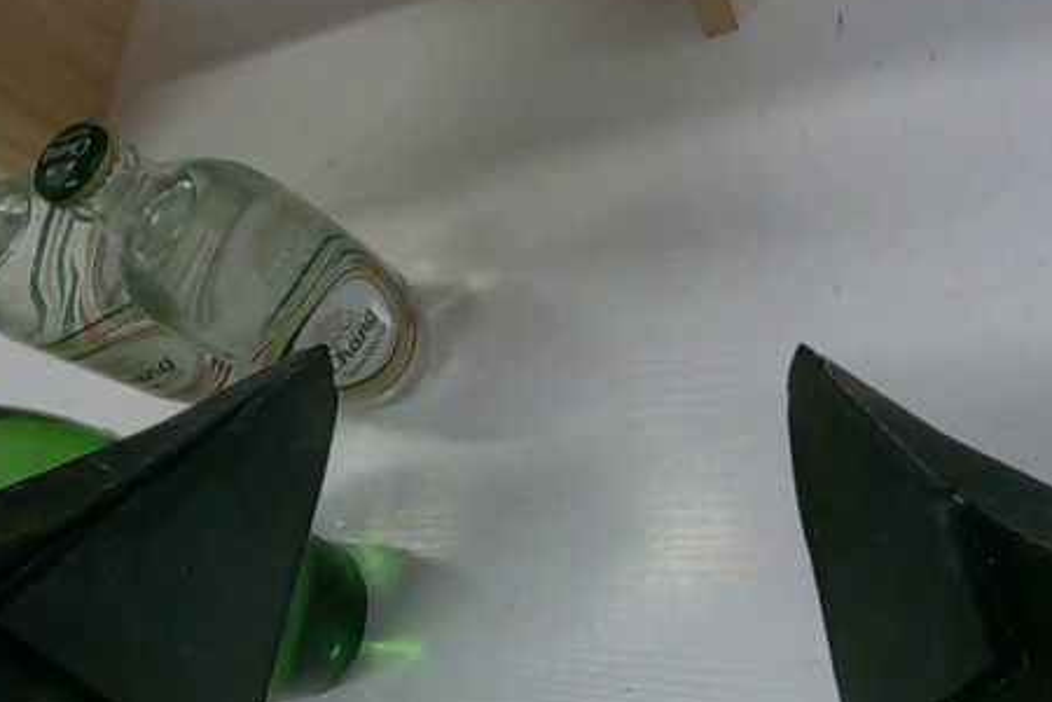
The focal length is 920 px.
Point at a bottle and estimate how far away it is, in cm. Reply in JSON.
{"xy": [230, 260], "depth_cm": 29.4}
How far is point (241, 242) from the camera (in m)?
0.296
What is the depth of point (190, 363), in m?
0.382
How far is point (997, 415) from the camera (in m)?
0.299
